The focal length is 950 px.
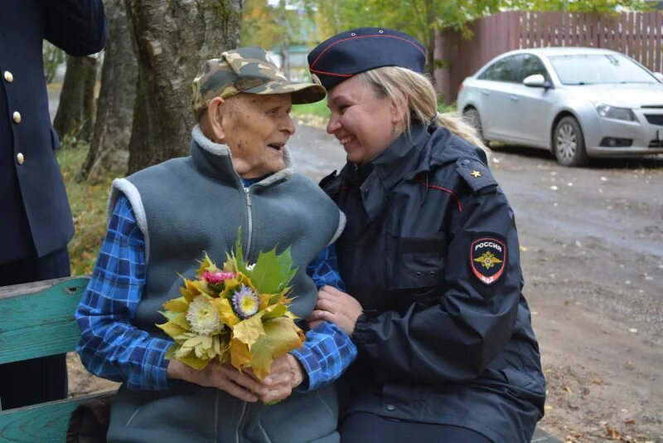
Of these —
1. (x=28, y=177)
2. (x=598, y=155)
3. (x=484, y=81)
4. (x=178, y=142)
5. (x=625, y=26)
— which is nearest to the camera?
(x=28, y=177)

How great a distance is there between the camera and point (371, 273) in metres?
2.87

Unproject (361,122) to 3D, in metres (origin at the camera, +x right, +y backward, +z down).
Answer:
(0.09, -2.94, -0.31)

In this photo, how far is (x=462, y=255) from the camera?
273 cm

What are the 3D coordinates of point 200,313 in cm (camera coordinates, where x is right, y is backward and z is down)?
(-31, -226, 22)

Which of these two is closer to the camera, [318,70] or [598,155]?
[318,70]

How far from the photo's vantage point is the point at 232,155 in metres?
2.73

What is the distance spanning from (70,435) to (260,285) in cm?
88

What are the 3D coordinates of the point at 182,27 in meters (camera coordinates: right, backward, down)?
(-0.72, -4.57, -0.93)

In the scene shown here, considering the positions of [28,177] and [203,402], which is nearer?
[203,402]

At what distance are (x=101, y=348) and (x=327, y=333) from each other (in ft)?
2.11

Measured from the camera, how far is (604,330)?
638 centimetres

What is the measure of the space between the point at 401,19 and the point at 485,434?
18.3 m

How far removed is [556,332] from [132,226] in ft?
14.2

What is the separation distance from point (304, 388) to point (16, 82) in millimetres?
1401

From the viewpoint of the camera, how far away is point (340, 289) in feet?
9.61

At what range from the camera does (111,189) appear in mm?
2656

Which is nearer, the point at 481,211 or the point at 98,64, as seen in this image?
the point at 481,211

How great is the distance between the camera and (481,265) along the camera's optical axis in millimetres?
2697

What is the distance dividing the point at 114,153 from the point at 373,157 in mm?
7406

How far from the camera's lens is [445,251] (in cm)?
281

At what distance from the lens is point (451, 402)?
2760mm

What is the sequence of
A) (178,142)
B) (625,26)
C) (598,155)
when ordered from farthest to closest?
1. (625,26)
2. (598,155)
3. (178,142)
